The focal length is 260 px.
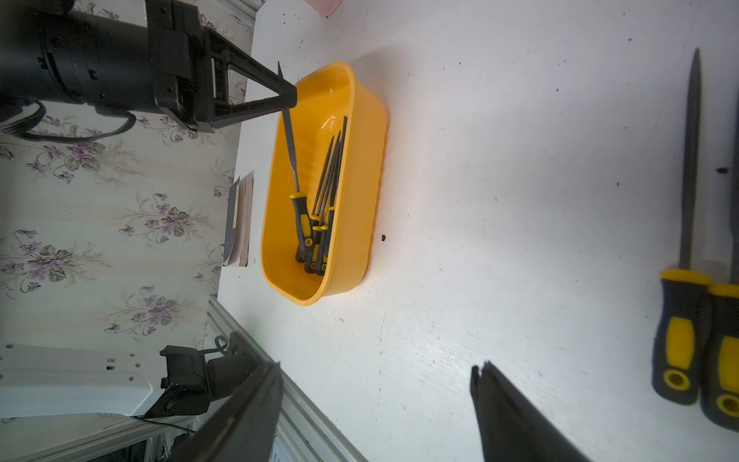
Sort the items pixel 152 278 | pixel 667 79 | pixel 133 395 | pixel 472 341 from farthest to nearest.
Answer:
pixel 152 278 > pixel 133 395 > pixel 472 341 > pixel 667 79

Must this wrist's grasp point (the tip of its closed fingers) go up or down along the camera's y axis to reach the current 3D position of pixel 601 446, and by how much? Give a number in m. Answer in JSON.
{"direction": "down", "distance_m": 0.068}

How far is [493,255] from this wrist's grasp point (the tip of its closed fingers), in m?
0.148

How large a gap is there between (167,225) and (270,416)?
710 mm

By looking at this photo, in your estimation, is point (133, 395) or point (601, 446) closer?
point (601, 446)

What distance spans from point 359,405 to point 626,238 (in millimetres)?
275

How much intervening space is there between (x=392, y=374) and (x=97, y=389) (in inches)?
14.49

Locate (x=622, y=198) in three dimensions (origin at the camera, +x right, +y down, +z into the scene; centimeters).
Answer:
(15.1, -1.7, 15.5)

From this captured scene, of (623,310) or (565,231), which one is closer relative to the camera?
(623,310)

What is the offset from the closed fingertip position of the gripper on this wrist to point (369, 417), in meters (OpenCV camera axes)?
(-0.001, 0.136, 0.180)

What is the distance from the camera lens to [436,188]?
24.3cm

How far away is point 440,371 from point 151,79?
0.315m

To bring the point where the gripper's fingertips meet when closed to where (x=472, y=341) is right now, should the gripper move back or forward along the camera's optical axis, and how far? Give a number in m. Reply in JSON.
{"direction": "forward", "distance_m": 0.113}

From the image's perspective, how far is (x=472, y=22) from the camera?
23.3 centimetres

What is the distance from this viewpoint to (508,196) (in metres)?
0.199

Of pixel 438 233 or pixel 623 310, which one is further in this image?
pixel 438 233

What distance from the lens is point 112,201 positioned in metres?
0.554

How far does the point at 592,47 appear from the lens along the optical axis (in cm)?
17.2

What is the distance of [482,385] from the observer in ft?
0.269

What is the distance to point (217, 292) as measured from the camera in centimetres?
70.8

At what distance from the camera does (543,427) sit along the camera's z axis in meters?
0.064

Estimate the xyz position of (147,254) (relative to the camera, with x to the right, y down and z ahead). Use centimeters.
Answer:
(-51.6, 5.3, 60.2)

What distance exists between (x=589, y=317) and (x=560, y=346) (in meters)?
0.025

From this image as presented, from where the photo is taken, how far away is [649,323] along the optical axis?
0.143 m

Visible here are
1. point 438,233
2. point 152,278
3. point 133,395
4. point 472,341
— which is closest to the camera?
point 472,341

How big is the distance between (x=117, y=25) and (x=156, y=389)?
40.4 centimetres

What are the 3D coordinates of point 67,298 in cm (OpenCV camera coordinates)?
(-60.9, 12.9, 52.3)
